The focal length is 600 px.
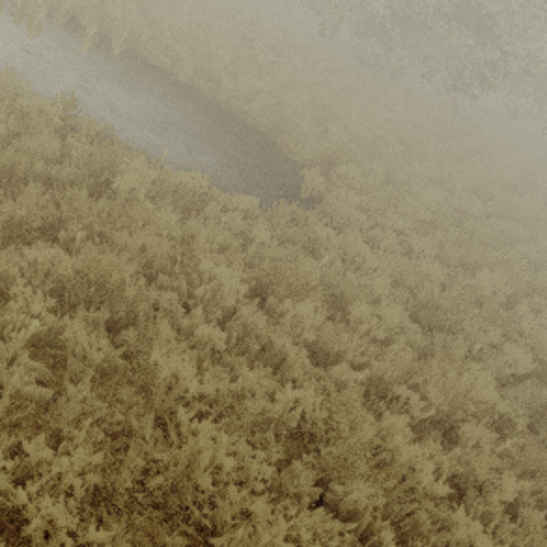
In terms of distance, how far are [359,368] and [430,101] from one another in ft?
69.9

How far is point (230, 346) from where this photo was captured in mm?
6242

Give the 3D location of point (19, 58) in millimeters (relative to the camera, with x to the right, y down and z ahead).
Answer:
(-4604, -3879, 10199)

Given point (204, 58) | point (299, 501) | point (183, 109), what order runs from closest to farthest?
point (299, 501), point (183, 109), point (204, 58)

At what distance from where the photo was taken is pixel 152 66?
528 inches

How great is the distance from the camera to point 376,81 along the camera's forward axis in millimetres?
23048

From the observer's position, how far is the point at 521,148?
28.2m

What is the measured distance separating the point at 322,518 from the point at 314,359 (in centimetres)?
229

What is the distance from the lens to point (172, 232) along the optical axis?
7.21 metres

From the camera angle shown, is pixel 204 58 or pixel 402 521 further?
pixel 204 58

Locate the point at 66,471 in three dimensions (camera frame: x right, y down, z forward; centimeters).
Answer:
(-139, 131, 379)

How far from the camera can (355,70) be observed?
2414cm

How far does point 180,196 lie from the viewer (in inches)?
320

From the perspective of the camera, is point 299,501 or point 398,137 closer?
point 299,501

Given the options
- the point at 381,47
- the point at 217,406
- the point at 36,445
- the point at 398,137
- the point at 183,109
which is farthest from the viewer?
the point at 381,47

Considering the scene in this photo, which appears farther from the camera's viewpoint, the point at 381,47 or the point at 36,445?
the point at 381,47

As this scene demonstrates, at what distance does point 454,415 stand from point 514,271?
5337mm

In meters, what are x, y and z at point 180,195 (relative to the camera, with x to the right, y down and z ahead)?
(-1.32, -1.08, 8.10)

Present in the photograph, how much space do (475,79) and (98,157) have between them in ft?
58.8

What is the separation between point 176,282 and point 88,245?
3.42 feet

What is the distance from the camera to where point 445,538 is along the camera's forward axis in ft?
17.3

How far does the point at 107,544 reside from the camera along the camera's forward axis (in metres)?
3.58

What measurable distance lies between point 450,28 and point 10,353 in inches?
829
